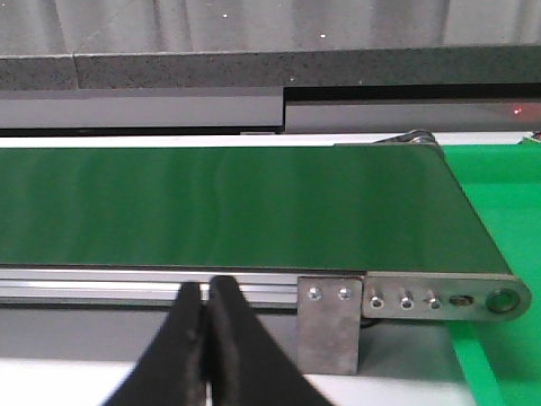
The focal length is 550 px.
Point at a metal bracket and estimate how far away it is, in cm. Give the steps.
Pixel: (327, 300)
Opposite edges: (298, 325), (360, 325)
Apparent span = 360 − 298 = 62 px
Physical span ≈ 3.3 cm
Distance from the camera = focal length × physical span / apparent span = 550 × 3.3 / 62 = 29.3 cm
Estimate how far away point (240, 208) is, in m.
0.352
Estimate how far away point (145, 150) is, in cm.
43.1
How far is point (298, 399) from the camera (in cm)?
7.1
